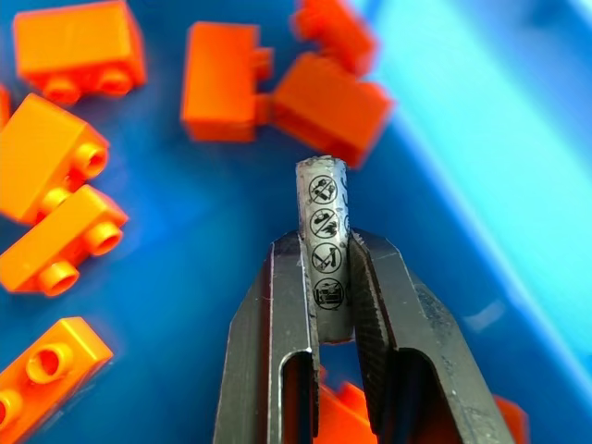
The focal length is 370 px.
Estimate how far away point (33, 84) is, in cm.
11.4
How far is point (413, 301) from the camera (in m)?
0.07
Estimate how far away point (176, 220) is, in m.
0.12
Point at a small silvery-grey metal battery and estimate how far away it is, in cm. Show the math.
Position in the image: (319, 175)
Edges: (320, 157), (331, 341)
Size in pixels = sqrt((331 - 320)**2 + (341 - 157)**2) = 184 px
Actual size ~ 4.7 cm
Distance from the camera = focal length * actual size / size in pixels = 370 * 4.7 / 184 = 9.5 cm
